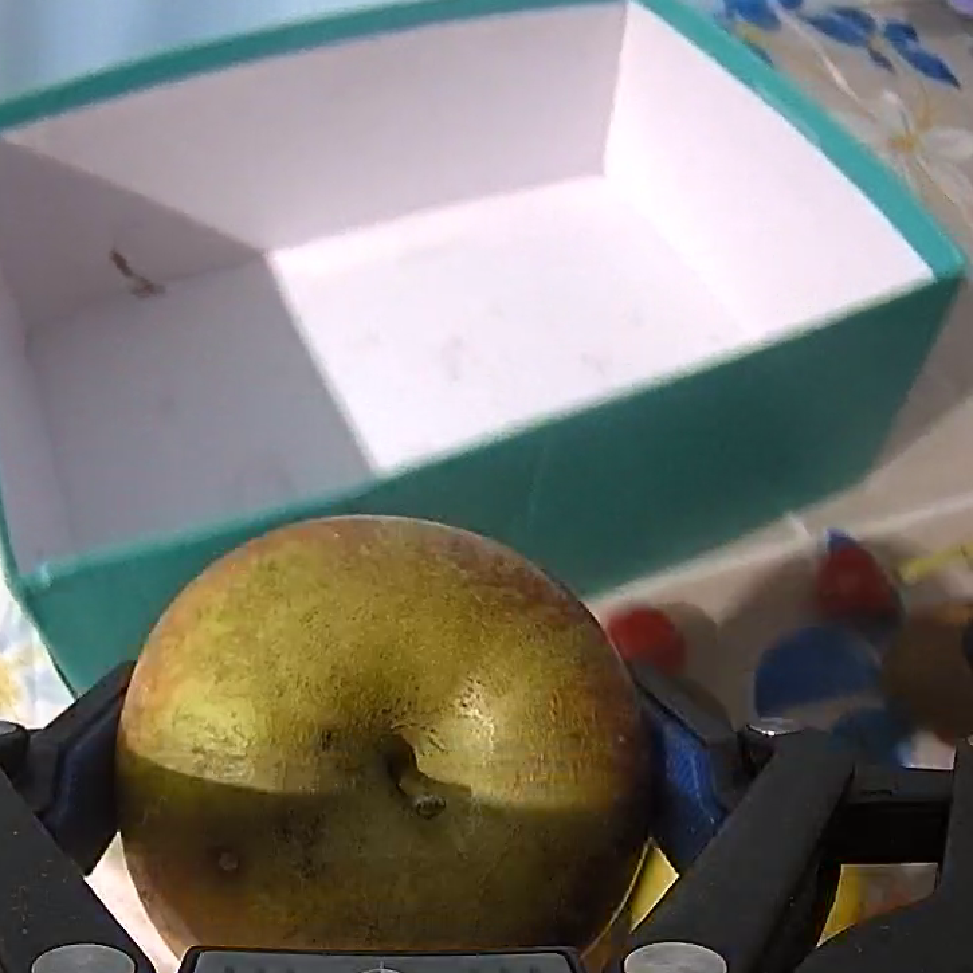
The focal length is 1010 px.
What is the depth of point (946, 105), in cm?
51.6
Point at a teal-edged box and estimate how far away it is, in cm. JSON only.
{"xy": [534, 266], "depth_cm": 42.0}
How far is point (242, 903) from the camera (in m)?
0.098
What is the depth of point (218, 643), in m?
0.108
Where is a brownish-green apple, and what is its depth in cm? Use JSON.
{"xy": [385, 738], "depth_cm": 10.2}
